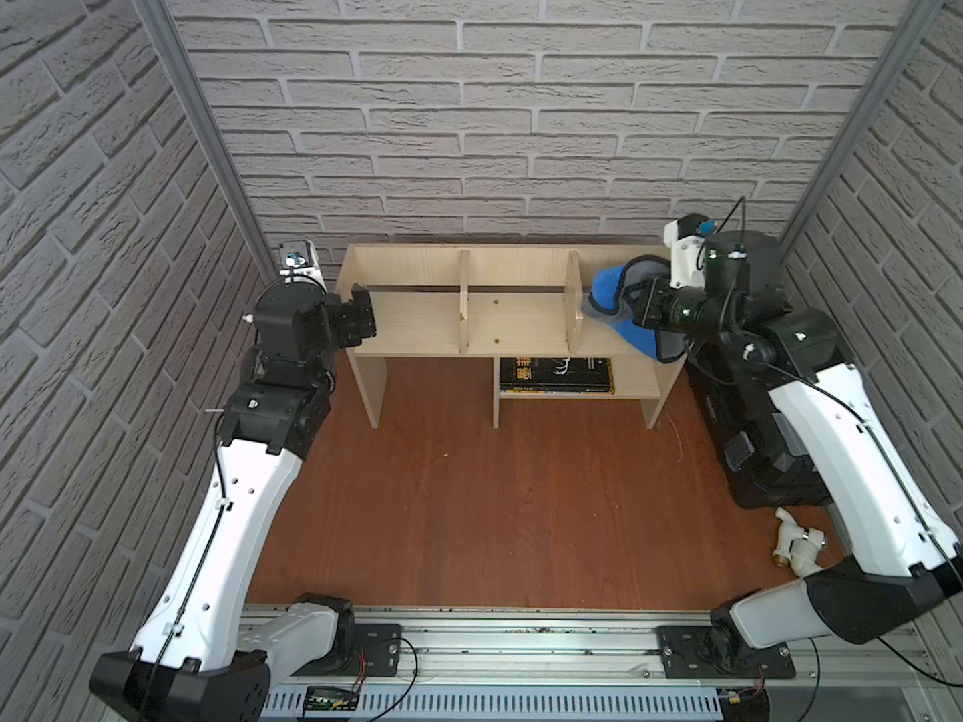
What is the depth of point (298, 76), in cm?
84.4
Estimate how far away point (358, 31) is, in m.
0.788
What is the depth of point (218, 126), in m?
0.907
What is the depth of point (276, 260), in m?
1.157
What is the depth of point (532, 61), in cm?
82.6
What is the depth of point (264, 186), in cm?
101.1
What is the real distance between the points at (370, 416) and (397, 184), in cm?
48.3
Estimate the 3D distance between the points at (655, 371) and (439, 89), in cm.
66.2
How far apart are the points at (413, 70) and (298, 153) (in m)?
0.290
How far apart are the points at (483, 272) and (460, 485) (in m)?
0.407
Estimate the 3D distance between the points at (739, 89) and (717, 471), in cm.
71.1
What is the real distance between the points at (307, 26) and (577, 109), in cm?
47.4
